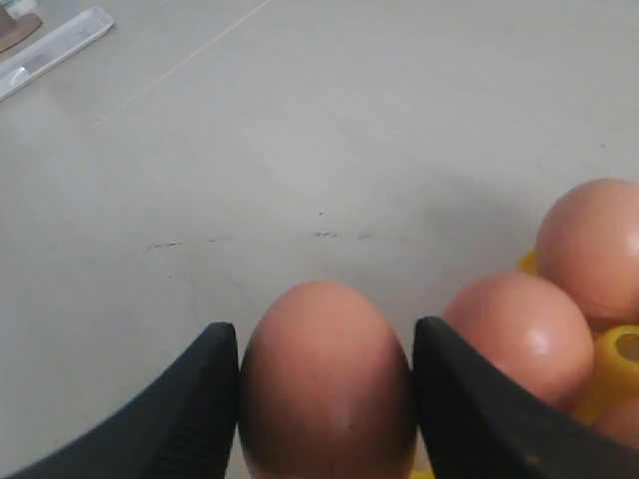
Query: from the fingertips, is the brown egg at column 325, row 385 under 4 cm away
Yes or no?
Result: yes
